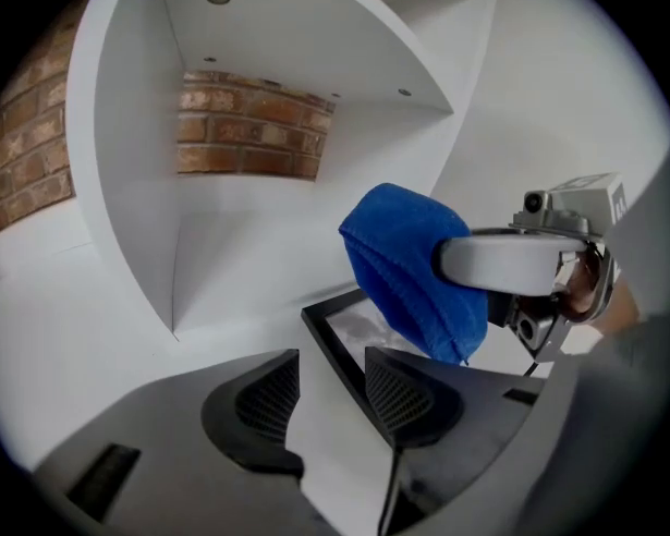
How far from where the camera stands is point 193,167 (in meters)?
0.23

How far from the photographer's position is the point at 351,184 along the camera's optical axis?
0.26 meters

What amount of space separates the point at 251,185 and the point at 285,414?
324 millimetres

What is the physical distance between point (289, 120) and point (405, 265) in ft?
1.32

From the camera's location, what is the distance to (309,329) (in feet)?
0.48

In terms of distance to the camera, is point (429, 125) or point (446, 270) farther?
point (429, 125)

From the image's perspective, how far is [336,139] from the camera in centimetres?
26.1

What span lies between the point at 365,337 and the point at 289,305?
8.2cm

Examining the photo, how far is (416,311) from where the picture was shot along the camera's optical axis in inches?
3.28

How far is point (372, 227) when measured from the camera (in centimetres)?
9.5

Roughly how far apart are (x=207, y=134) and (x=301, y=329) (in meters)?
0.38

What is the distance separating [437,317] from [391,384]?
4.3cm

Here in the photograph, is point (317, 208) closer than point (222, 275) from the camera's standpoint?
No

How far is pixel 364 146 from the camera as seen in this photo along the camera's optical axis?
8.74 inches

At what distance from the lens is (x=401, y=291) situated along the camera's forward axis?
8.7 centimetres

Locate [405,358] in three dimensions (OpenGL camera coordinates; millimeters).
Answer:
(39, -50, -80)

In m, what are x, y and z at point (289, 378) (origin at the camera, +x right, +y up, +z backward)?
(-0.029, -0.073, -0.094)

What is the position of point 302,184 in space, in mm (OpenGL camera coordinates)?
(-68, 174, -316)

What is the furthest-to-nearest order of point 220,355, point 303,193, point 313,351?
point 303,193 > point 313,351 > point 220,355

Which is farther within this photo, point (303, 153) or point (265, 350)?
point (303, 153)

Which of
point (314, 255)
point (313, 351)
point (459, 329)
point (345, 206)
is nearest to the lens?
point (459, 329)

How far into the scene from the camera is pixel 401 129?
17.2 cm

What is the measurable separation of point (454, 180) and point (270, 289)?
0.32 metres
